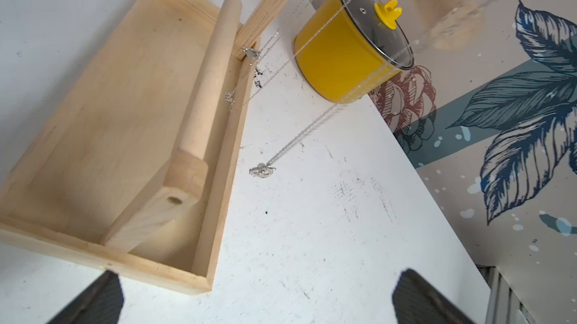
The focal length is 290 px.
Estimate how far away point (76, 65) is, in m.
0.271
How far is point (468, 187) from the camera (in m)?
0.562
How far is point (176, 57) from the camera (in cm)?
34.2
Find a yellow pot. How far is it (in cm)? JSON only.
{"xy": [341, 58], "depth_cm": 42.6}
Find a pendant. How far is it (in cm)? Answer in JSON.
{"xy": [261, 171], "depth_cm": 34.0}
